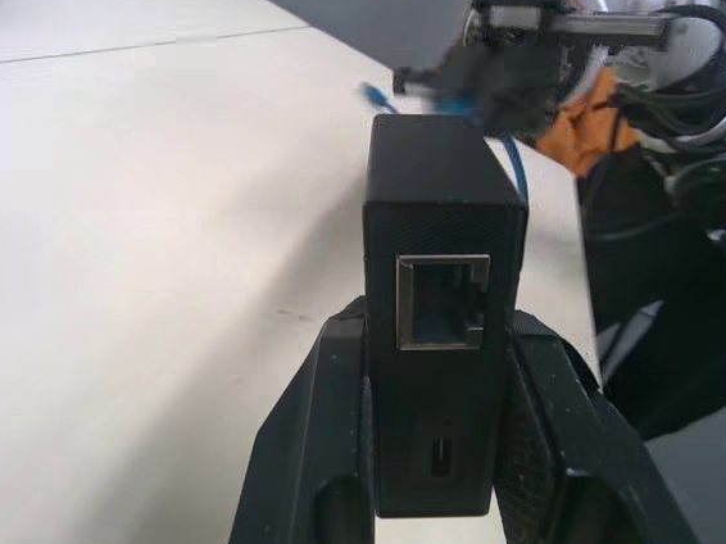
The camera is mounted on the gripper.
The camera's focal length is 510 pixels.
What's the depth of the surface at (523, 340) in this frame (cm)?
Approx. 7.6 cm.
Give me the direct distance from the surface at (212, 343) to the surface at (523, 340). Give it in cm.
Approx. 14.6 cm.
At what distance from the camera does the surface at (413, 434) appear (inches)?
Approx. 3.0 in.
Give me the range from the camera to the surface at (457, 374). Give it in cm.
Approx. 7.1 cm.
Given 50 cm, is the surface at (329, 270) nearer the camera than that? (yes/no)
Yes.
